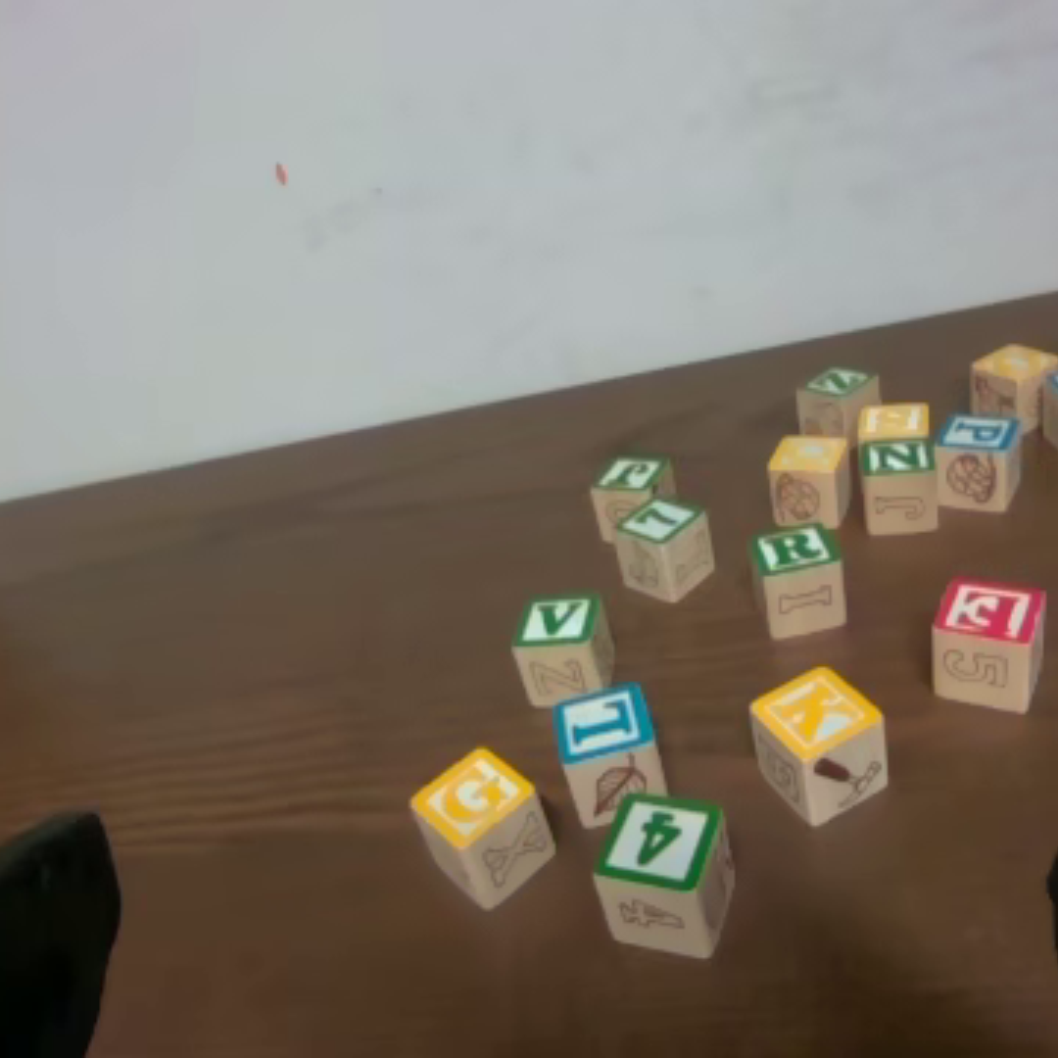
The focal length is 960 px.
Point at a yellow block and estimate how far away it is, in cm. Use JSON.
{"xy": [815, 715], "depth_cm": 28.9}
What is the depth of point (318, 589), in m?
0.477
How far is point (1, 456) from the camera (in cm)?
66.6
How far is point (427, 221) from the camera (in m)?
0.573
